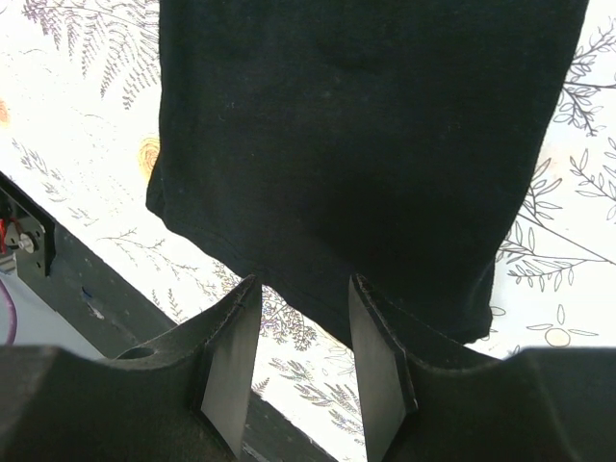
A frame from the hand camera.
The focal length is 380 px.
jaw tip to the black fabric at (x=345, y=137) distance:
63 mm
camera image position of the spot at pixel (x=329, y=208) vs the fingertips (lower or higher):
higher
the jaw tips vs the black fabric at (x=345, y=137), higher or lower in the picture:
lower
